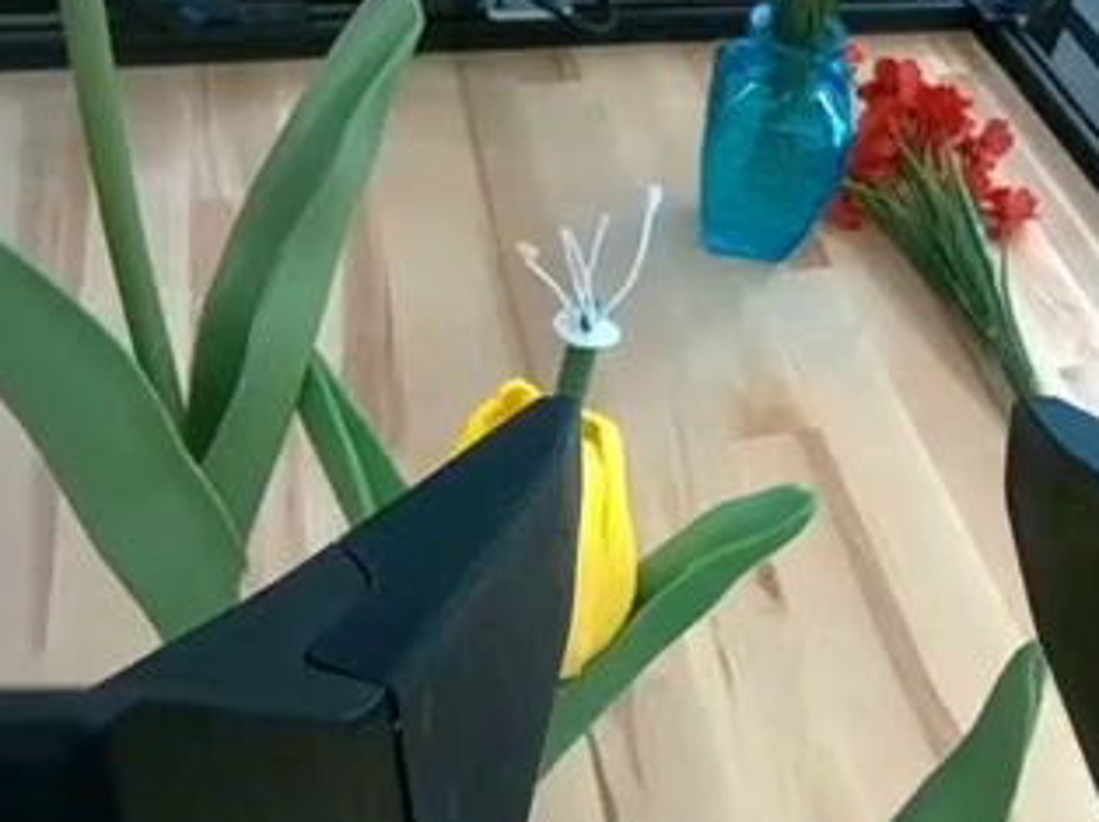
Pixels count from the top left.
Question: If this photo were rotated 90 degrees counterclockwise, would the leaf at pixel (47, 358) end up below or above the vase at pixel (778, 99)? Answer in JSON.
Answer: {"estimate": "below"}

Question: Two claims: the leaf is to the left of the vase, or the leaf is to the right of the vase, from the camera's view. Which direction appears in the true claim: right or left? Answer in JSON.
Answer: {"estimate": "left"}

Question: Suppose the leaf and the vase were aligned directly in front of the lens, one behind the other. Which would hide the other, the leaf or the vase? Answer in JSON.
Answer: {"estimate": "the leaf"}

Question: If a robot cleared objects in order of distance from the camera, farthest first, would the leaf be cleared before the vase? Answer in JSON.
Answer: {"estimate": "no"}

